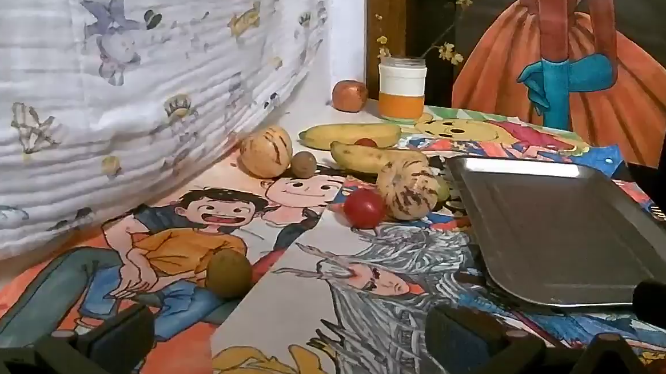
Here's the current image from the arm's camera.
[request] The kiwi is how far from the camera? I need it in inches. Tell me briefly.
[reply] The depth is 9.4 inches.
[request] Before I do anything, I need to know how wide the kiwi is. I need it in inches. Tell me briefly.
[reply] About 1.1 inches.
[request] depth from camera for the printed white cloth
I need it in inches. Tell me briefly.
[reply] About 8.2 inches from the camera.
